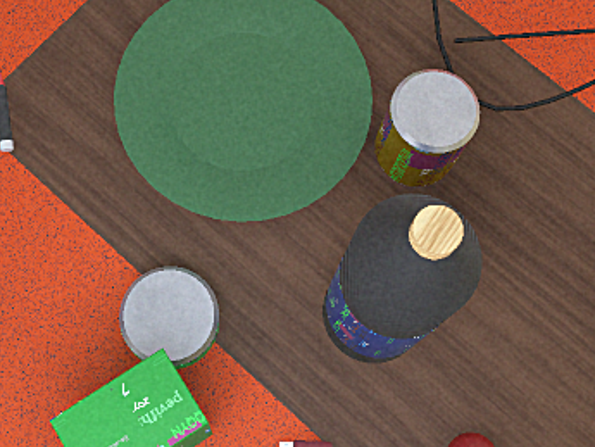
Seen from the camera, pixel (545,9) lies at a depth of 40 inches.
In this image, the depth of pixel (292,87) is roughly 38 inches.
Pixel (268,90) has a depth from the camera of 38 inches.
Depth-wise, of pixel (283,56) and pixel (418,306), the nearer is pixel (418,306).
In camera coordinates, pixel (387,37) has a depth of 39 inches.
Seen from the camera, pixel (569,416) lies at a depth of 36 inches.
